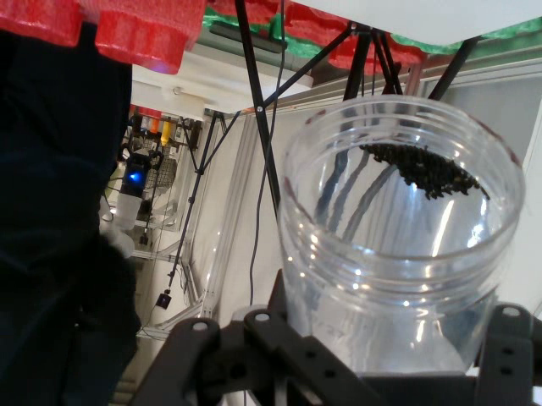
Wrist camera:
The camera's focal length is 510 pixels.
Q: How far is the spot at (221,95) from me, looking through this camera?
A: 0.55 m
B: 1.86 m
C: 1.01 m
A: B
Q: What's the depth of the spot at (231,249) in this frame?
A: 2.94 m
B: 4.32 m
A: A
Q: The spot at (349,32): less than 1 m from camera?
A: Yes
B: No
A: A
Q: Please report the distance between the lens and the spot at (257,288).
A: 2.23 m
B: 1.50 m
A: A
